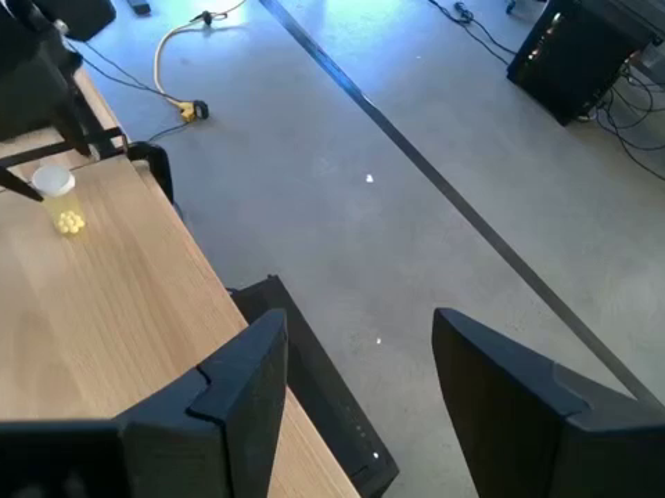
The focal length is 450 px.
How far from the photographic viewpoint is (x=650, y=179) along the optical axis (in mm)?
2381

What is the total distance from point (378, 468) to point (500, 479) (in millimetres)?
770

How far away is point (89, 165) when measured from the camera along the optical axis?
406mm

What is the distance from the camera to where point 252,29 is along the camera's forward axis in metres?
2.294

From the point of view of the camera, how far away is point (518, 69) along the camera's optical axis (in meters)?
2.583

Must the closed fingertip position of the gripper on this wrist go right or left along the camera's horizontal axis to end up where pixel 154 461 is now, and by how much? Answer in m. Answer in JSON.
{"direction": "left", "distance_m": 0.024}

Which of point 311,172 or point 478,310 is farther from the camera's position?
point 311,172

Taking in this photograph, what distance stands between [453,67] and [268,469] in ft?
9.068

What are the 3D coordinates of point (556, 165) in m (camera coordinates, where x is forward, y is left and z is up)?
(2.262, -1.120, 0.420)

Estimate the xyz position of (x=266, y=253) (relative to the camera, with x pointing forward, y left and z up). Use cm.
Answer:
(159.8, 23.4, -1.7)

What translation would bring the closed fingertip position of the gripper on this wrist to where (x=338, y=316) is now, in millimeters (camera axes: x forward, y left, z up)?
(1420, -12, -209)

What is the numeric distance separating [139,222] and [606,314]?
192.8cm

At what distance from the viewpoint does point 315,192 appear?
1804mm

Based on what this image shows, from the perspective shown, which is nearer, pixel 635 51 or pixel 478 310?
pixel 478 310

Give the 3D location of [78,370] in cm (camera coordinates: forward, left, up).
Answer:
(31.4, 18.1, -8.6)

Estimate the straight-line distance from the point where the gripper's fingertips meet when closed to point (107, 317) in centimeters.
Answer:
29.4

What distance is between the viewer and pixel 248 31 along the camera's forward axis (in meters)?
2.278

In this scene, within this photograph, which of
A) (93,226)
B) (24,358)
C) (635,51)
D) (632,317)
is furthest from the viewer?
(635,51)

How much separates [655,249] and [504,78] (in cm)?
121.8

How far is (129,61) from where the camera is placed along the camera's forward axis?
1.964m

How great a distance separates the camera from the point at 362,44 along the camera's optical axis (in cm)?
244.1

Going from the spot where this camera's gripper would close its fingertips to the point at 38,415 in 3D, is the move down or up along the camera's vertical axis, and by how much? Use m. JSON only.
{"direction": "down", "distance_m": 0.093}

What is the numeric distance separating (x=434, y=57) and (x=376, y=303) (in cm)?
165.0

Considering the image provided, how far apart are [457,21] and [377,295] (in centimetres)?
210.9

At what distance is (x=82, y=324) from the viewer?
0.331 m

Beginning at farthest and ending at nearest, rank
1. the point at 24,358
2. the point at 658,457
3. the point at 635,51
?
the point at 635,51 > the point at 24,358 > the point at 658,457

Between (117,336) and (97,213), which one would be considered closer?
(117,336)
